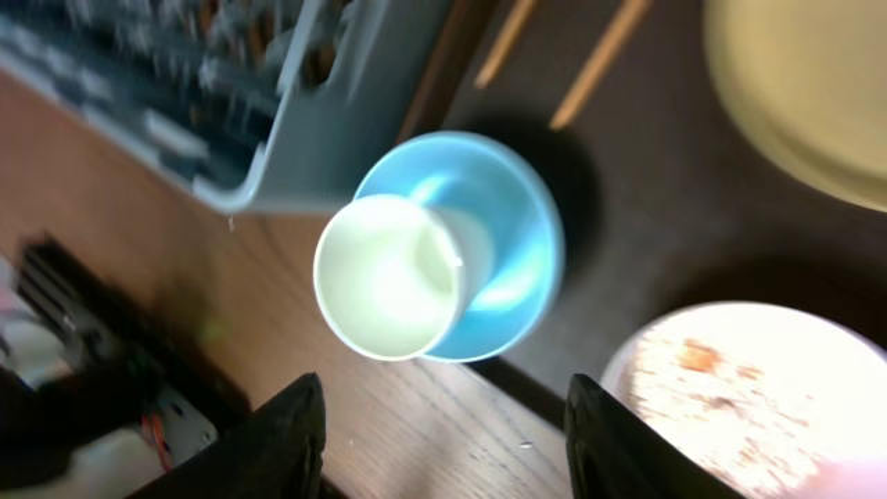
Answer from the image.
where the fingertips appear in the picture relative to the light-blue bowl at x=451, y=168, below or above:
below
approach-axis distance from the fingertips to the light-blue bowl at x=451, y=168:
18 cm
